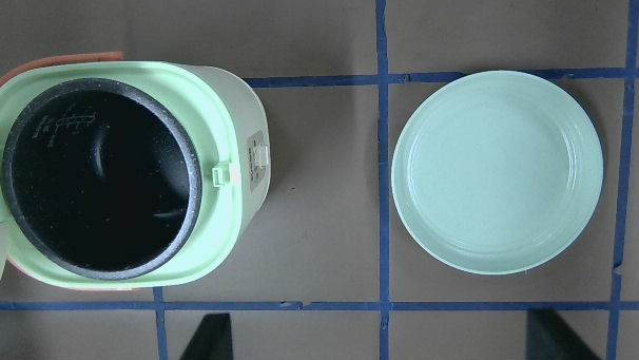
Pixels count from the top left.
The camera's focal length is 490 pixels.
1. How far left/right must the TCP travel to sit in line with the small green latch @ (219,173)?
3.7 inches left.
2. from the fingertips, is the cooker @ (237,117) under 4.1 inches away
No.
3. The small green latch @ (219,173): how far above or below the gripper axis, as the wrist camera sees it?
0.9 inches up.
4. if the hand moves 4 inches straight ahead, does it still fall short of the small green latch @ (219,173)
Yes.
